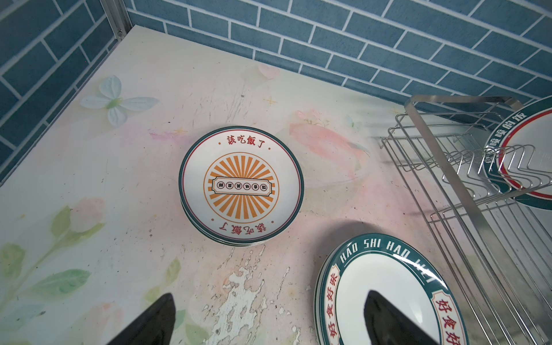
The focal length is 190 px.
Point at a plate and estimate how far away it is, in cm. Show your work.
Position in the image: (240, 180)
Edges: (180, 194), (302, 176)
Size in the image = sqrt((302 - 180)^2 + (194 - 176)^2) = 123 px
Physical size ≈ 17.9 cm
Distance = focal length * physical size / size in the image = 190 * 17.9 / 123 = 27.7 cm
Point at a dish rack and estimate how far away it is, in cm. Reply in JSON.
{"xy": [476, 248], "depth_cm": 35.6}
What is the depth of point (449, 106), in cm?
54.2
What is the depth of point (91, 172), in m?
0.289
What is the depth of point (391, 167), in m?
0.413
